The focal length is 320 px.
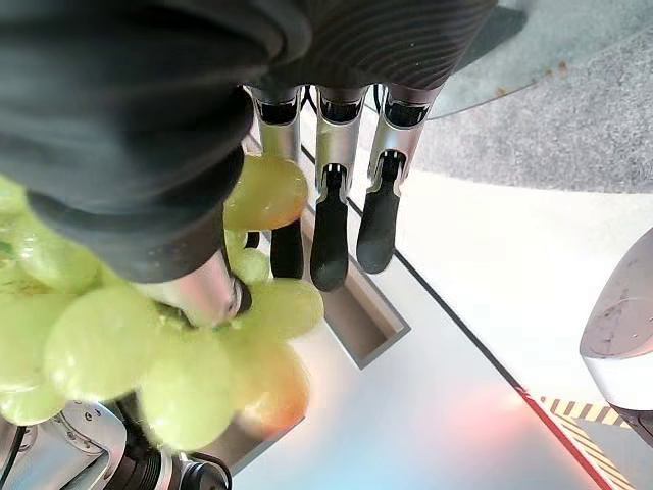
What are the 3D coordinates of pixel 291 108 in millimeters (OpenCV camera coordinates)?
(-8, -59, 124)

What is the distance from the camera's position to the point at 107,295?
3.27 inches

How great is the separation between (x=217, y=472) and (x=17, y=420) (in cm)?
26.5

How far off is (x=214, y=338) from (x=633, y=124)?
37.71 inches

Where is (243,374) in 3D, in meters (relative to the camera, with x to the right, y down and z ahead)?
(-0.021, 0.034, 0.096)

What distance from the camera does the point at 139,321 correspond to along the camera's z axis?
8.3 cm

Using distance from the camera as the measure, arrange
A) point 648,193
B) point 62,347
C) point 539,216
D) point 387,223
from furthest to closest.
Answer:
point 539,216, point 648,193, point 387,223, point 62,347

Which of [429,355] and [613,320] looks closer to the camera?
[613,320]

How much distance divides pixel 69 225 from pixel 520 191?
1.115 meters

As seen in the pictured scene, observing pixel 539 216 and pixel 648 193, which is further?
pixel 539 216

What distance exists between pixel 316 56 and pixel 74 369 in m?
0.095

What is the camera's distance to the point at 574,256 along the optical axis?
3.012 ft

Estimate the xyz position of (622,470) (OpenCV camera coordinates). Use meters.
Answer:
(1.155, 0.778, 1.162)

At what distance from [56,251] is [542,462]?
175.8 cm

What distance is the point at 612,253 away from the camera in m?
0.835

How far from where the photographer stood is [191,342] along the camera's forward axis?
0.290 ft

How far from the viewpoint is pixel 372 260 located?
0.412ft

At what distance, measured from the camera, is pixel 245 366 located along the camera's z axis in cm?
9.7

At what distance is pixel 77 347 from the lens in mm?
76

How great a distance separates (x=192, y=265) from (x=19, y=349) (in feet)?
0.177

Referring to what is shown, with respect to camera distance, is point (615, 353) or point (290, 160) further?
point (615, 353)

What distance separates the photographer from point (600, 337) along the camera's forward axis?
261 mm

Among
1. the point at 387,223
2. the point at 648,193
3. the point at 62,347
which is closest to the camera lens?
the point at 62,347
